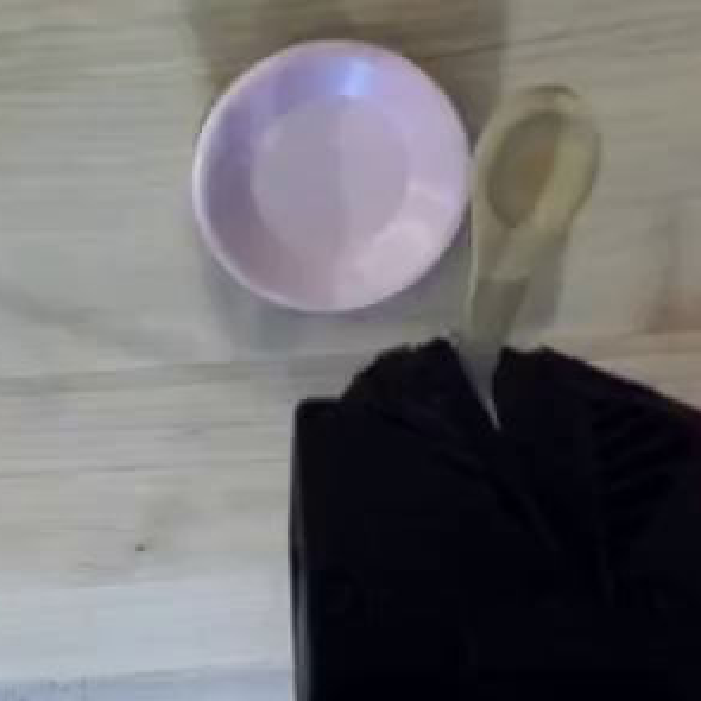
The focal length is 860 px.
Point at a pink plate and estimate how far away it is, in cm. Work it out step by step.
Pixel: (331, 141)
Edges: (330, 41), (330, 310)
Span in the image = 310 - 41 = 269 px
Physical span ~ 7.7 cm
Distance = focal length * physical span / span in the image = 860 * 7.7 / 269 = 24.6 cm
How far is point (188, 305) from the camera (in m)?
0.270
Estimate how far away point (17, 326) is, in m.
0.271
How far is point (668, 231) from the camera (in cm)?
26.8
